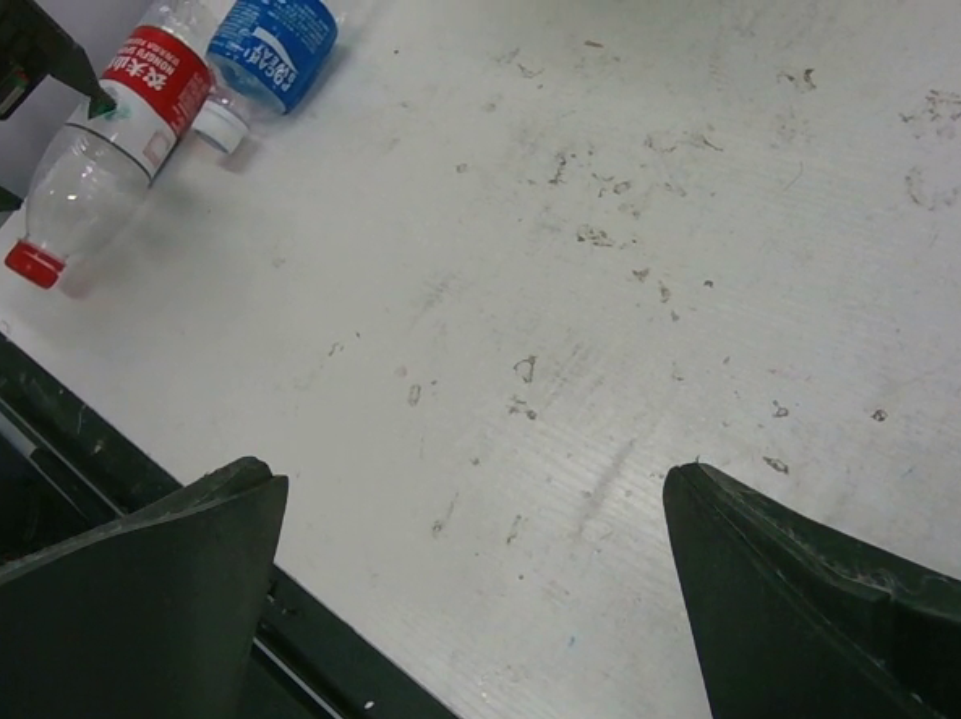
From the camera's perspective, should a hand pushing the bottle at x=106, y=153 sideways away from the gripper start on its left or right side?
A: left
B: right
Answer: B
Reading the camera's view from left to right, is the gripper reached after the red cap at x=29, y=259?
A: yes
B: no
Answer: A
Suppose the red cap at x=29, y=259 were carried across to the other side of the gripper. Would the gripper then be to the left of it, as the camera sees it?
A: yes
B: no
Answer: A
